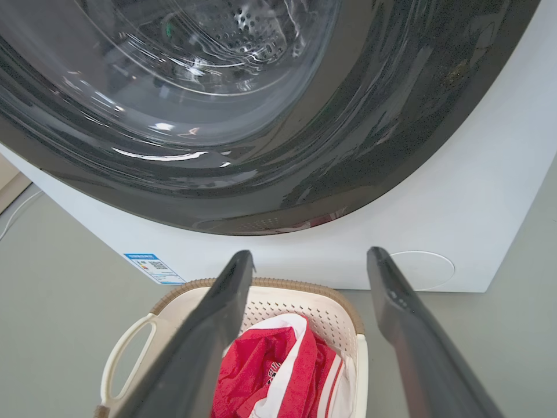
The straight-line distance between the surface at (65,281) and the surface at (538,380) is 94.6 centimeters.
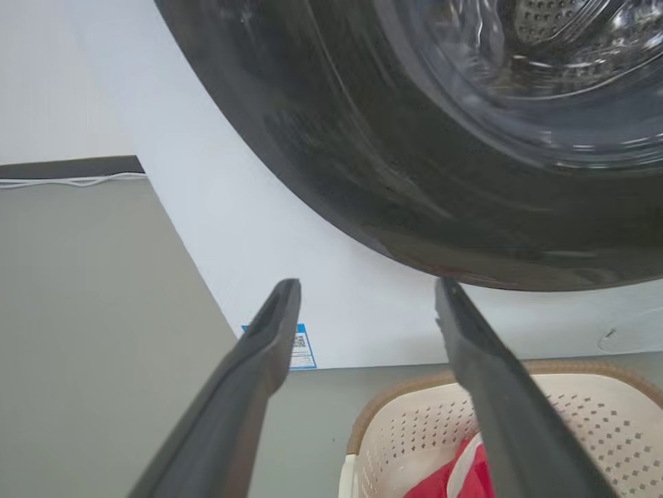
The straight-line distance between the surface at (574,80) and the surface at (165,408) is 58.8 centimeters.
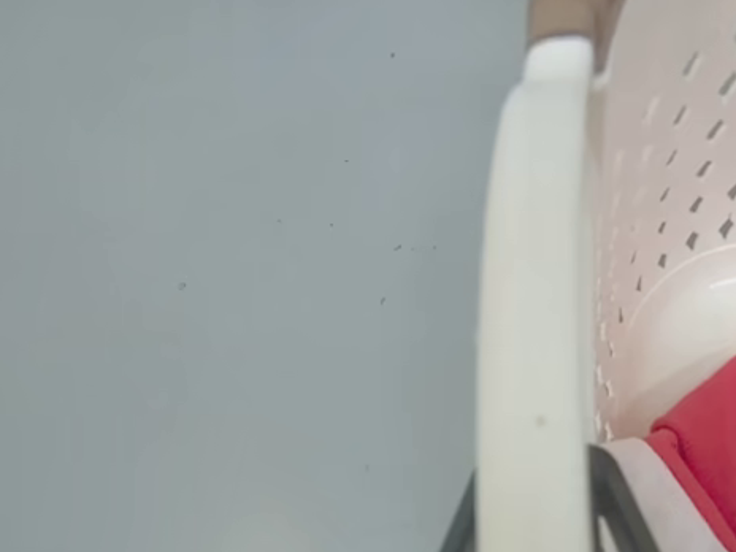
The straight-line distance between the surface at (102,26) and the surface at (302,432) is 16.8 centimeters.
